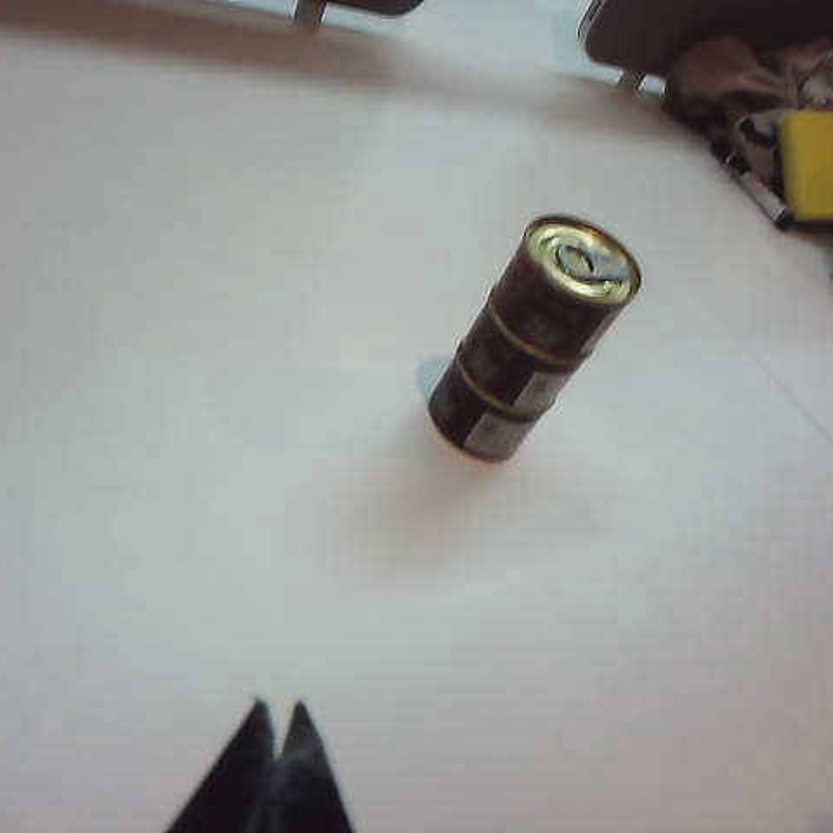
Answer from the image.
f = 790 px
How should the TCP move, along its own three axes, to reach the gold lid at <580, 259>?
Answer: 10.2 cm to the right / 2.4 cm down / 26.3 cm forward
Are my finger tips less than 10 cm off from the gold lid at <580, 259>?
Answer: no
